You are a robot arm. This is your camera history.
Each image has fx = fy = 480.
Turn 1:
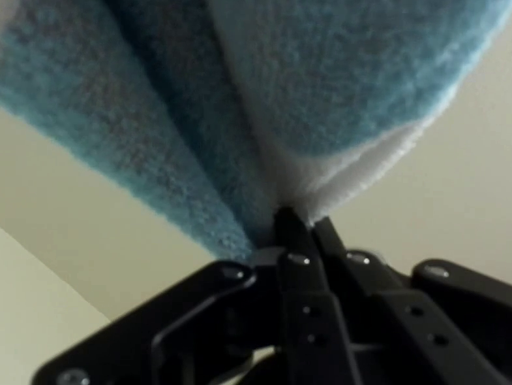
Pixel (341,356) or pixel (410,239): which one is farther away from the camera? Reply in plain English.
It would be pixel (410,239).
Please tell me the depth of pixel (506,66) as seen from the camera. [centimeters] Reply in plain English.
Around 70.9 cm.
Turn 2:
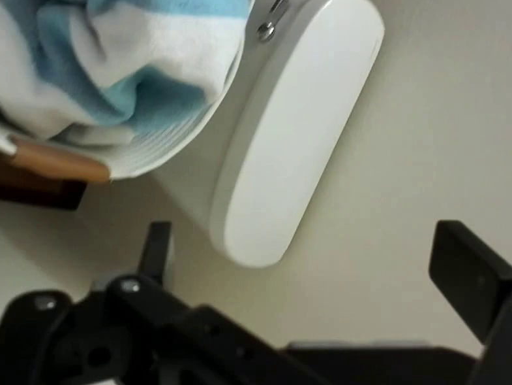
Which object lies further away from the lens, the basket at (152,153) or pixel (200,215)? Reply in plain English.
Pixel (200,215), I'd say.
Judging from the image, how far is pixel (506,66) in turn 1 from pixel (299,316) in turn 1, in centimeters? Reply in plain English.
Looks like 73.1 cm.
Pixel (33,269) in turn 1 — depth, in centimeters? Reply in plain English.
I'd estimate 79.0 cm.
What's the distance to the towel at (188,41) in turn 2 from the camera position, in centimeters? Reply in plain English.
43.8 cm or so.
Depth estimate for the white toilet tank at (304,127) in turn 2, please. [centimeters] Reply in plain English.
Its depth is about 77.4 cm.
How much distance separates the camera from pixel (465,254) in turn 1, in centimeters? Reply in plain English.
Looks like 91.9 cm.
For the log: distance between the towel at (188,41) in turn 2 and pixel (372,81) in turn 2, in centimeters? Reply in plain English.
Around 48.4 cm.
